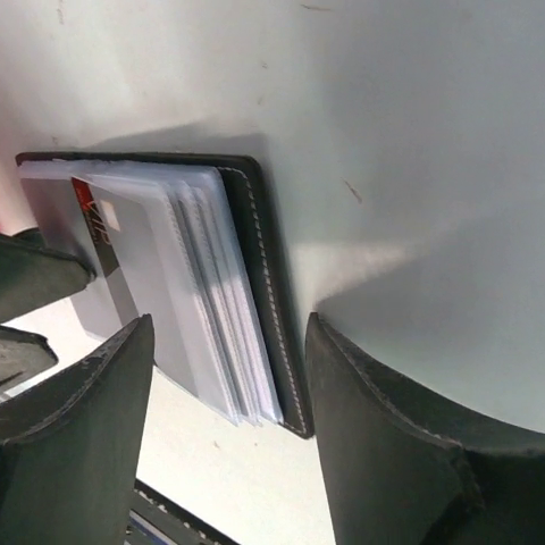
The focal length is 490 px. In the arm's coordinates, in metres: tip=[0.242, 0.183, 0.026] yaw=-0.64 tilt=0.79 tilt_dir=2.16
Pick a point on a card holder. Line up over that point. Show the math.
Card holder: at (245, 184)
Where the gripper would land: (245, 316)
Error right in the picture ≈ -0.005 m
Error up in the picture ≈ 0.042 m
Picture right, in the arm's axes = (cos(yaw), sin(yaw)) = (cos(-0.64), sin(-0.64)) = (0.802, -0.597)
Picture up, in the arm's axes = (-sin(yaw), cos(yaw)) = (0.597, 0.802)
Move = error right × picture right + error up × picture up = -0.005 × (0.802, -0.597) + 0.042 × (0.597, 0.802) = (0.021, 0.037) m
Target = tip + move = (0.242, 0.183) + (0.021, 0.037) = (0.263, 0.220) m
Distance to move = √(0.021² + 0.037²) = 0.043 m
Lined up already (within 0.02 m)? 0.043 ≥ 0.02, so no
